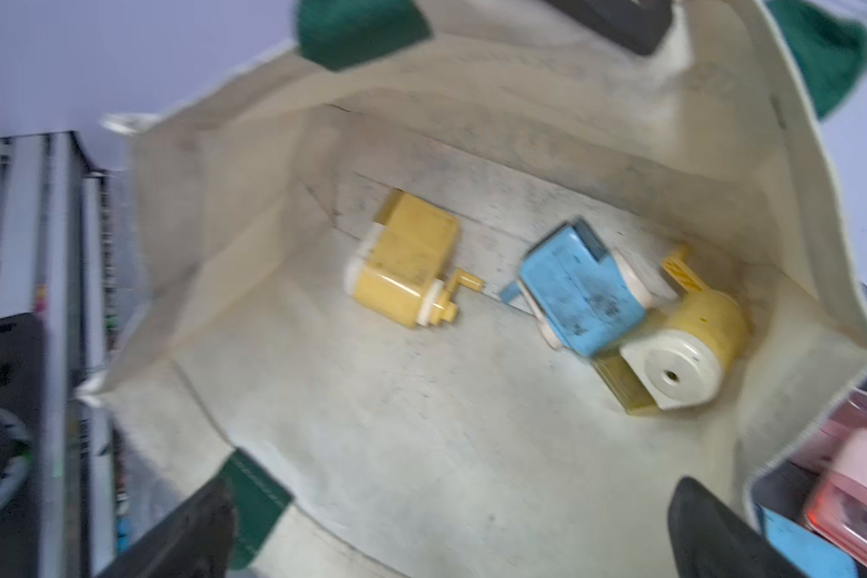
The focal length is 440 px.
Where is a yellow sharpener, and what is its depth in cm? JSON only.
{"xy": [394, 272], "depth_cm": 32.1}
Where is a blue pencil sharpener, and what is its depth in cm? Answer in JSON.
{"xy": [581, 288], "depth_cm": 30.6}
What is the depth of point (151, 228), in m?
0.172
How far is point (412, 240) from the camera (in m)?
0.335
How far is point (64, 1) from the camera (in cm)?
36.8
